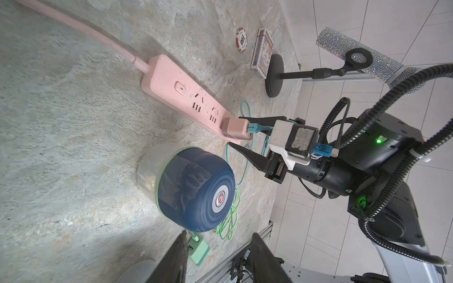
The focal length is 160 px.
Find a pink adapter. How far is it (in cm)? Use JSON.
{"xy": [237, 128], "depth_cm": 26.5}
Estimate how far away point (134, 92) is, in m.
0.19
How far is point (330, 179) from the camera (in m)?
0.27
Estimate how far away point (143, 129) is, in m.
0.20
